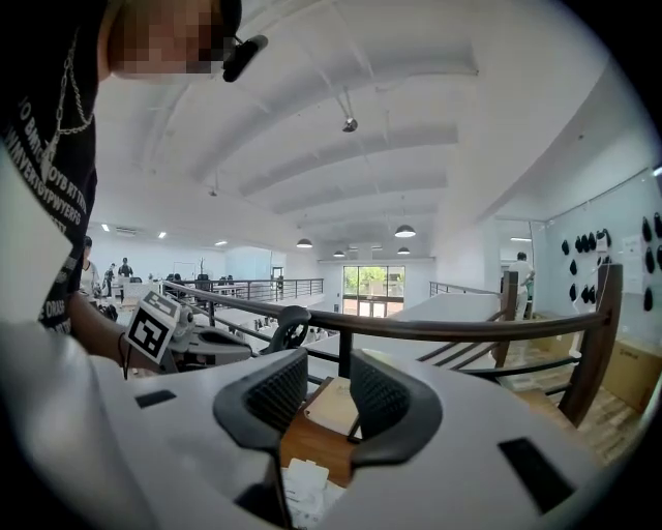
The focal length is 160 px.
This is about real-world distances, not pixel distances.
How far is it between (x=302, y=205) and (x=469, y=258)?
186.74 inches

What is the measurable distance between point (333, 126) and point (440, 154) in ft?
7.39

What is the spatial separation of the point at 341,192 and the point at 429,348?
167.94 inches

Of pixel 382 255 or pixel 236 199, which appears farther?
pixel 382 255

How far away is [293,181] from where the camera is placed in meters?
3.76

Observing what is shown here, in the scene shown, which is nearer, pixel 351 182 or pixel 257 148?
pixel 257 148

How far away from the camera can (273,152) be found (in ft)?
8.88

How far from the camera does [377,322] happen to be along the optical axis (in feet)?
2.12

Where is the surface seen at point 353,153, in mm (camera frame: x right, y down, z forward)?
(467, -2430, 2806)

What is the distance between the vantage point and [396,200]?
4304 millimetres

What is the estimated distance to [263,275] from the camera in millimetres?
5102

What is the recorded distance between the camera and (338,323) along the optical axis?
0.71 m

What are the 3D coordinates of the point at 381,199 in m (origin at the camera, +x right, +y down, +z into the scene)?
(1.503, -2.115, 4.314)

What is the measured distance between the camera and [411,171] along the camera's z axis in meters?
3.10

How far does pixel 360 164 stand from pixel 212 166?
3.34 metres

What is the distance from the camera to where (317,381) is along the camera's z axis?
0.78 meters

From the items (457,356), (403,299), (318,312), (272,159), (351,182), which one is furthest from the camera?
(403,299)

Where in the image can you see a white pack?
[306, 495]
